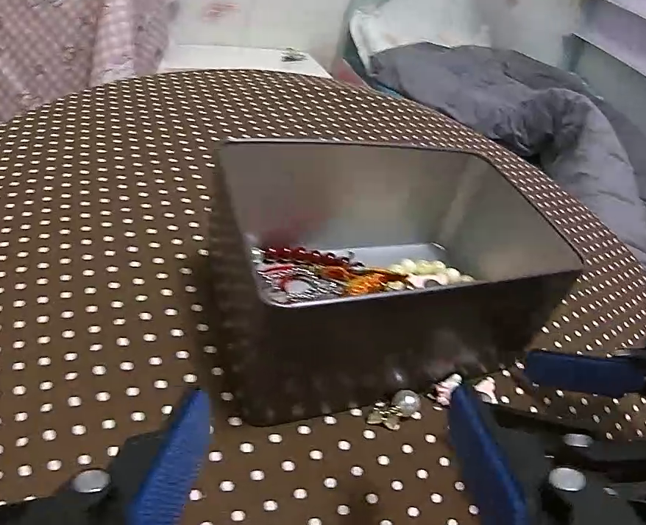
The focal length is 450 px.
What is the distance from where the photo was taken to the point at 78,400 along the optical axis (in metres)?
0.149

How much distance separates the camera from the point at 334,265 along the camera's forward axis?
228 mm

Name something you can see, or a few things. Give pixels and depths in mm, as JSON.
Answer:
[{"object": "pink checked cloth", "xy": [33, 28], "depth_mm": 687}, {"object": "round brown polka-dot table", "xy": [33, 293], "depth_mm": 178}, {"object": "silver metal tin", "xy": [327, 352], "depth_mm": 138}, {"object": "pearl earring", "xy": [405, 405], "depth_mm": 172}, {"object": "grey duvet", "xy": [585, 146], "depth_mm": 879}]

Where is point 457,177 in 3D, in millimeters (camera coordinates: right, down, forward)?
(73, -46, 237)

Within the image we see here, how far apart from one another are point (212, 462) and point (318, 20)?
5.607ft

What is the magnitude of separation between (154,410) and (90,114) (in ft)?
0.853

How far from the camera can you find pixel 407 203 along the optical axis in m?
0.239

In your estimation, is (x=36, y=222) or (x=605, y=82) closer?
(x=36, y=222)

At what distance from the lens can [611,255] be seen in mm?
330

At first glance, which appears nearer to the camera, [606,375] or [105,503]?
[105,503]

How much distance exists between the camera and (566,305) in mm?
258

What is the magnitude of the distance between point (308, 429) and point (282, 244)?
0.099 metres

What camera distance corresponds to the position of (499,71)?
137.2 cm

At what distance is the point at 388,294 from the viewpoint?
13.0 cm

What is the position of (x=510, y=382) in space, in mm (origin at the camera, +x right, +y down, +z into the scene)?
(91, 58, 203)

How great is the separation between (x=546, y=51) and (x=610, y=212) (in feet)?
4.828

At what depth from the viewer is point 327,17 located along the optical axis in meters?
1.543

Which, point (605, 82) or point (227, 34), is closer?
point (227, 34)
